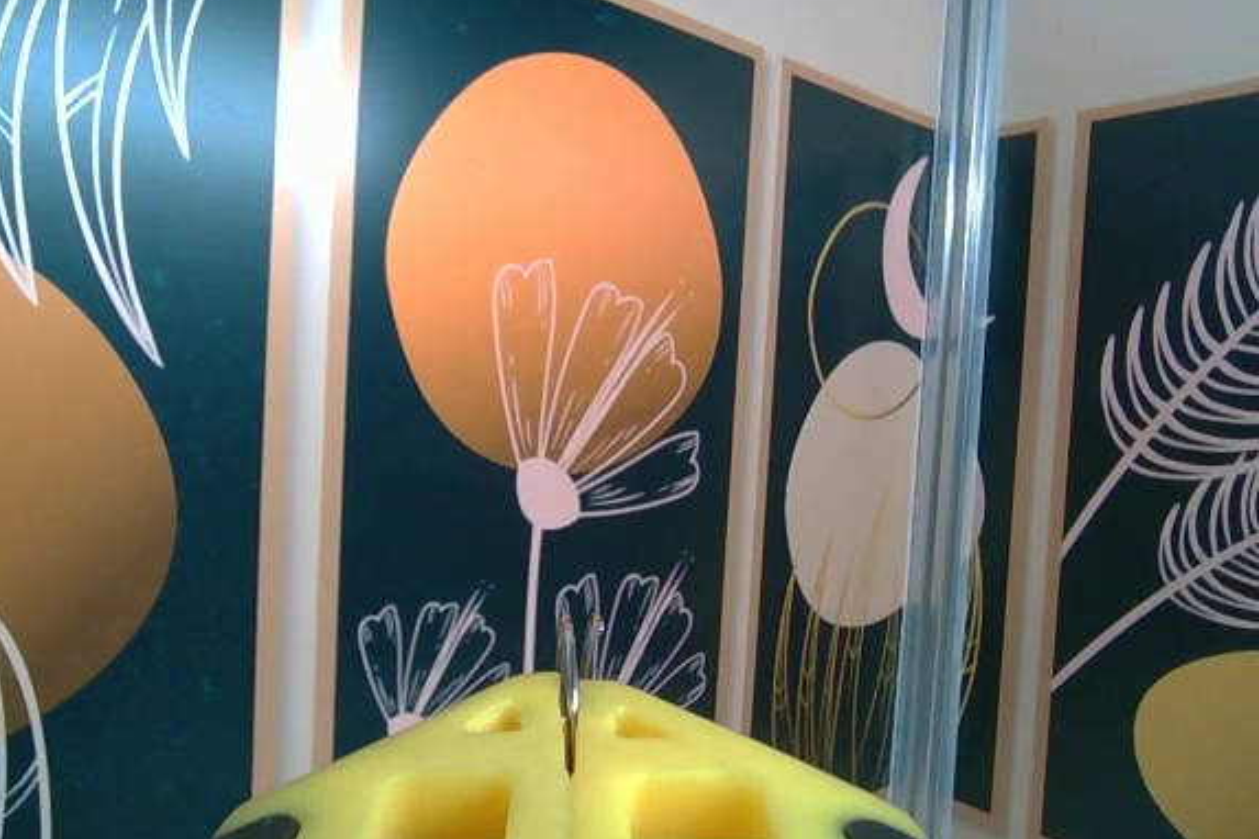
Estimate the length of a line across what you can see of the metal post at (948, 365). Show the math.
Physical size ≈ 4.9 cm
Opposite edges: (923, 364), (980, 368)
Apparent size = √((980 - 923)² + (368 - 364)²) = 57 px
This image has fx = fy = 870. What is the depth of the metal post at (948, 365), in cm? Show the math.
Distance = focal length · physical size / apparent size = 870 · 4.9 / 57 = 74.8 cm
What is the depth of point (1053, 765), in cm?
73.8
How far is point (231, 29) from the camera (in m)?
0.409
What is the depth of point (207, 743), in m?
0.426
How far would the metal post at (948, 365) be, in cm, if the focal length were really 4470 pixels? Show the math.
Distance = focal length · physical size / apparent size = 4470 · 4.9 / 57 = 384.3 cm
